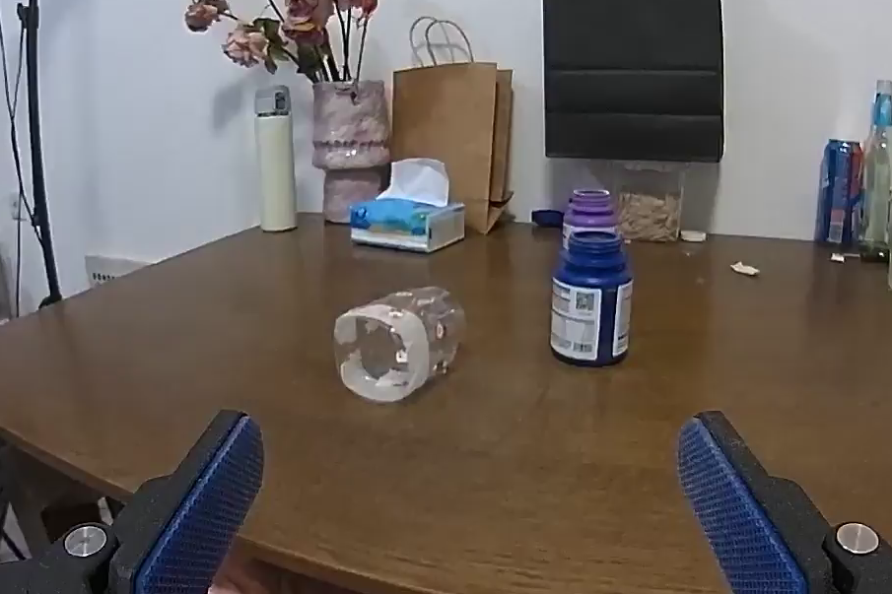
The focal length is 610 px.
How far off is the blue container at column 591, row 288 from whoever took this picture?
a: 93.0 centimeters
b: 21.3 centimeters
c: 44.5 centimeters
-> c
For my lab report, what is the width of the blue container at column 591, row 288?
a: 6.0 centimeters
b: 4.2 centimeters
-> a
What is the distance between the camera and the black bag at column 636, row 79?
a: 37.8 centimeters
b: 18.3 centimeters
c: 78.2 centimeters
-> c
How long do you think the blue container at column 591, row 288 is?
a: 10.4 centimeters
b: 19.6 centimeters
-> a
